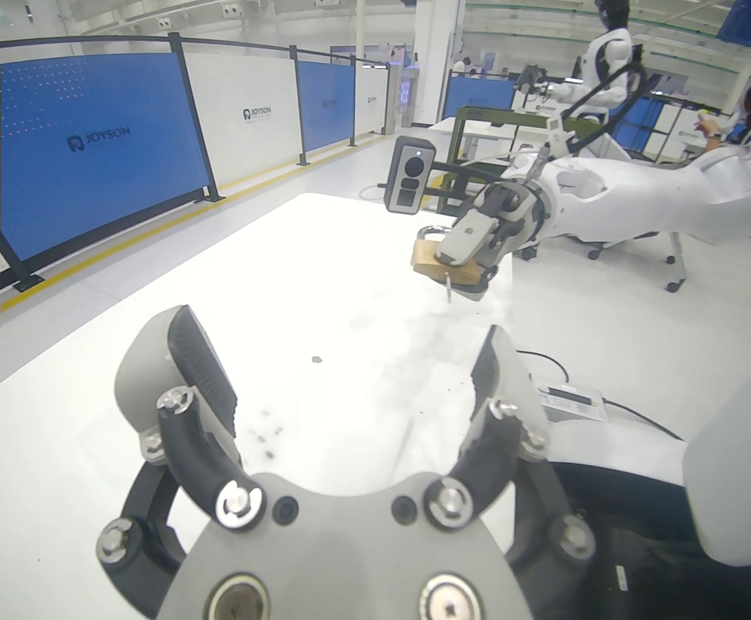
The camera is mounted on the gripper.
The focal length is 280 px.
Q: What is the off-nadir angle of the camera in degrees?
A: about 51°
